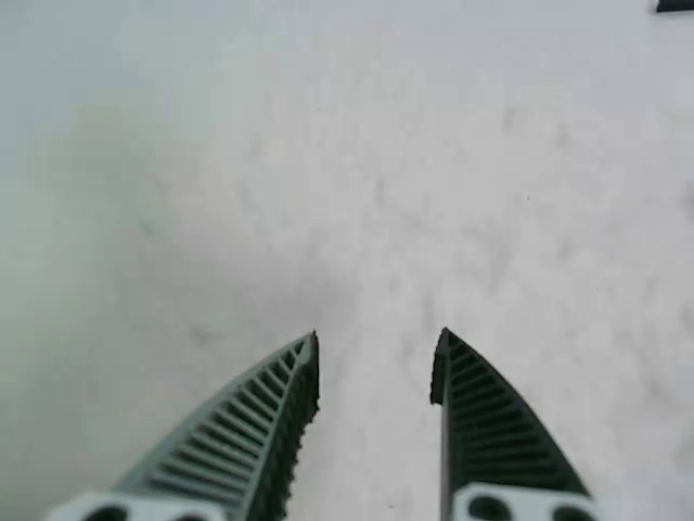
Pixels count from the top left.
Comparing the spot at pixel (396,477) with the spot at pixel (69,250), the nearer to the camera is the spot at pixel (396,477).
The straight-line distance between the spot at pixel (396,477) and the spot at pixel (114,473) is 95 mm.
Relative to the camera, the spot at pixel (114,473) sits at a depth of 167 mm.
Seen from the camera, the spot at pixel (313,112) lies at a depth of 191 mm.
Between the spot at pixel (517,502) and the spot at pixel (500,289), the lens is nearest to the spot at pixel (517,502).
